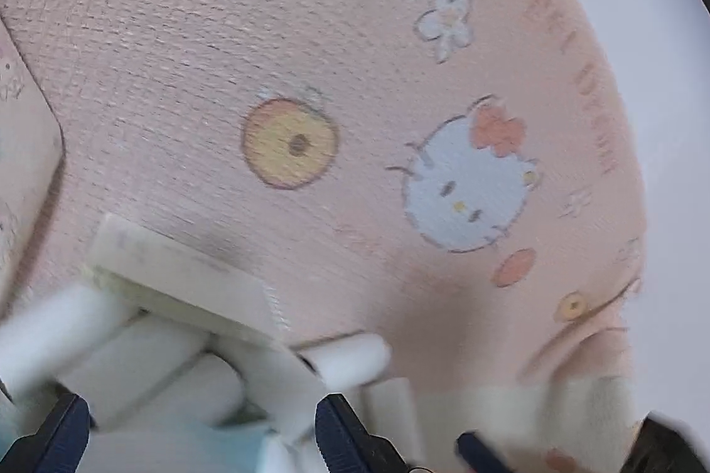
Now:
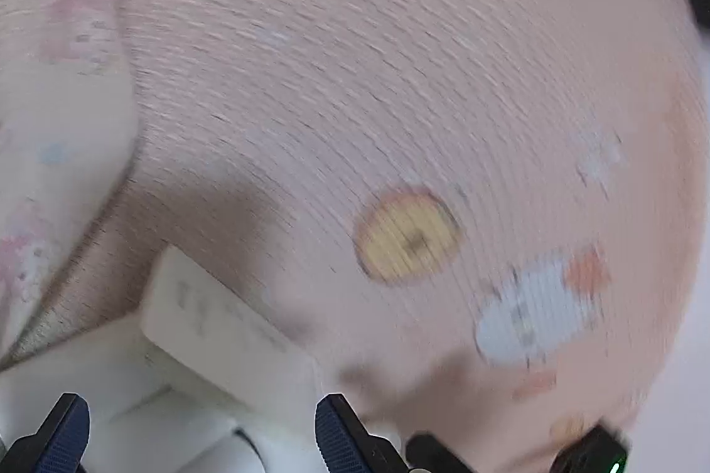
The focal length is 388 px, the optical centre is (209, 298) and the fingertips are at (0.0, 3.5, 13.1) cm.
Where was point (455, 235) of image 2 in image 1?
[331, 128]
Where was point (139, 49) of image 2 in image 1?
[40, 76]
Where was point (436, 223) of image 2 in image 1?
[307, 122]
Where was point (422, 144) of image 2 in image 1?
[262, 64]
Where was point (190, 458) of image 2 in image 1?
[170, 370]
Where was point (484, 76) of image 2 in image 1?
out of view
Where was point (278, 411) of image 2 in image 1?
[242, 326]
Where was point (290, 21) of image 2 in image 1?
[134, 20]
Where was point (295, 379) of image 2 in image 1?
[249, 296]
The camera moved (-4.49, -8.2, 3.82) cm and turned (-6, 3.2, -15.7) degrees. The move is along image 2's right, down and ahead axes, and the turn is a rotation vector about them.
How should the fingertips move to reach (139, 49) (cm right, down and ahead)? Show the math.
Match in image 1: (40, 76)
Lens distortion: too large to triangulate
Depth by eye ≈ 13.2 cm
Right of the camera ≈ -2.9 cm
Down from the camera ≈ -10.1 cm
From the fingertips = (right, down, depth) − fingertips = (-2.9, -10.1, 13.2) − (0.0, 3.5, 13.1) = (-2.9, -13.6, 0.1) cm
Between the fingers? no
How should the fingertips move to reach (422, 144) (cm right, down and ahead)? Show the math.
Match in image 1: (262, 64)
Lens distortion: too large to triangulate
Depth by eye ≈ 17.1 cm
Right of the camera ≈ 11.3 cm
Down from the camera ≈ -8.1 cm
From the fingertips = (right, down, depth) − fingertips = (11.3, -8.1, 17.1) − (0.0, 3.5, 13.1) = (11.3, -11.6, 4.0) cm
Between the fingers? no
